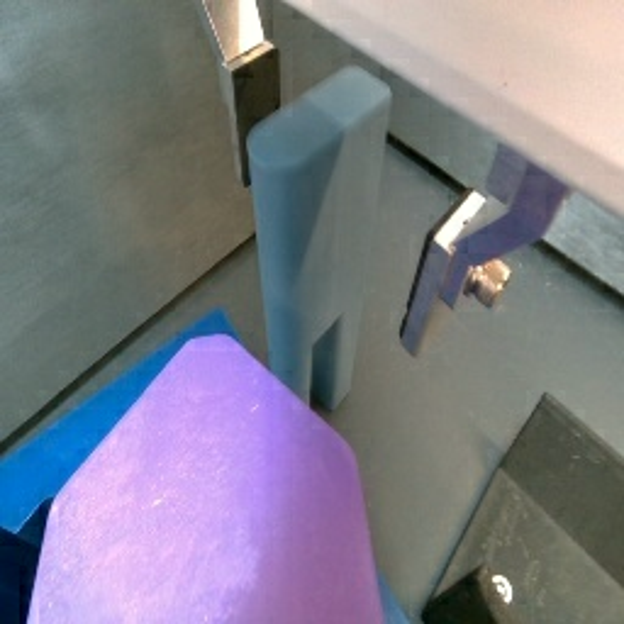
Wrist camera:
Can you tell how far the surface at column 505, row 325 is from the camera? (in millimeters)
Close to 269mm.
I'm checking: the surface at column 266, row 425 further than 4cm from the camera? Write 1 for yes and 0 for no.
1
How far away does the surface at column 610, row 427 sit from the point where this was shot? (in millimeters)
I'd estimate 234mm.
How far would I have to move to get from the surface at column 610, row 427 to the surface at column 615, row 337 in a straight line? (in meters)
That's roughly 0.058m.
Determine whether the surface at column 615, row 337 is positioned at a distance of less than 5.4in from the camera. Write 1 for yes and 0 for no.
0
